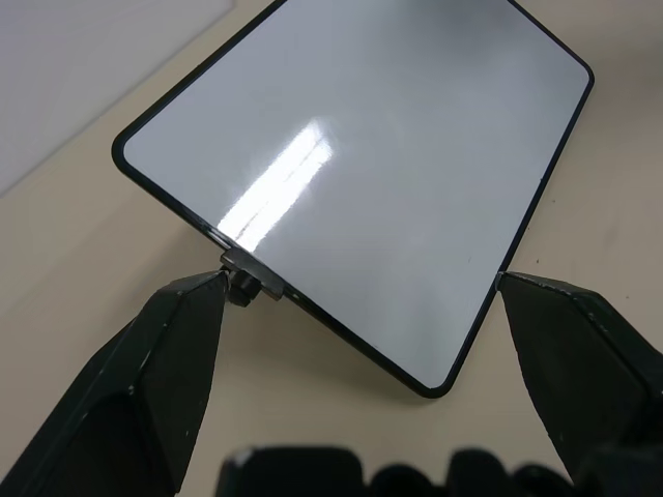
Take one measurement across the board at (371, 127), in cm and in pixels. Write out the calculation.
True size ≈ 18.9 cm
Endpoints: (242, 30), (520, 238)
Size in pixels = √((520 − 242)² + (238 − 30)²) = 347 px
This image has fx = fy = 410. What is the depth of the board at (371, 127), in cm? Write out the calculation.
Distance from the camera = focal length × true size ÷ size in pixels = 410 × 18.9 ÷ 347 = 22.3 cm
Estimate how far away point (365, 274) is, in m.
0.200
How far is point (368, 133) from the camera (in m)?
0.220
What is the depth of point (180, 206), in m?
0.177
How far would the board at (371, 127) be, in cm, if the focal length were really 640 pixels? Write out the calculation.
Distance from the camera = focal length × true size ÷ size in pixels = 640 × 18.9 ÷ 347 = 34.9 cm
